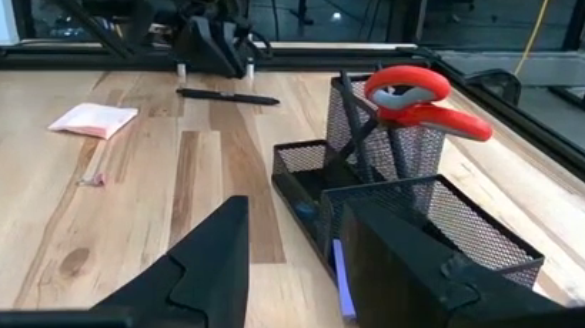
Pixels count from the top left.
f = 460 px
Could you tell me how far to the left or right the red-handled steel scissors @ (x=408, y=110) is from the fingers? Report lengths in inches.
Right by 3.3 in.

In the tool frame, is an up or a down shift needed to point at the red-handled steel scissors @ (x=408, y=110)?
Down.

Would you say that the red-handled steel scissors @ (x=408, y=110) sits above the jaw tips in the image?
Yes.

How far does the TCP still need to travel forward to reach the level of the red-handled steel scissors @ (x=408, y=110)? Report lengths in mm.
179 mm.

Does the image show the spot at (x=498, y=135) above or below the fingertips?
Above.

